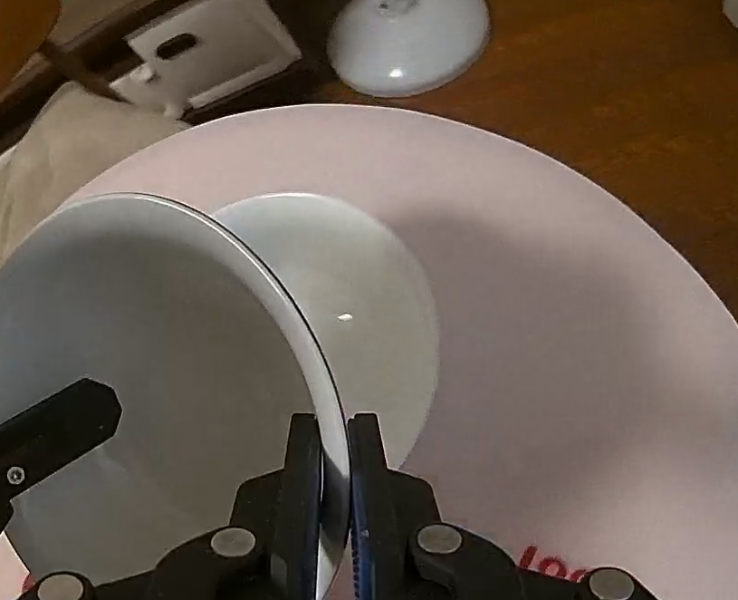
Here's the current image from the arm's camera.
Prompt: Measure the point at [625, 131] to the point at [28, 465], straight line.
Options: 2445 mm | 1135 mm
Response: 1135 mm

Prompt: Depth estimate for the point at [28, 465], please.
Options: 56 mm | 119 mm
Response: 119 mm

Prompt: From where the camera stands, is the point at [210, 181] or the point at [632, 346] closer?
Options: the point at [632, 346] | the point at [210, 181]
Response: the point at [632, 346]

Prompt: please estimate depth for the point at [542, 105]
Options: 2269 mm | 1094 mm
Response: 1094 mm

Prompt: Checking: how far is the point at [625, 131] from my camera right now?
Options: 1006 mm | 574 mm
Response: 1006 mm

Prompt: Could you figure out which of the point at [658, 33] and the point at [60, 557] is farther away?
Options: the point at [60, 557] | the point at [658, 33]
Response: the point at [658, 33]

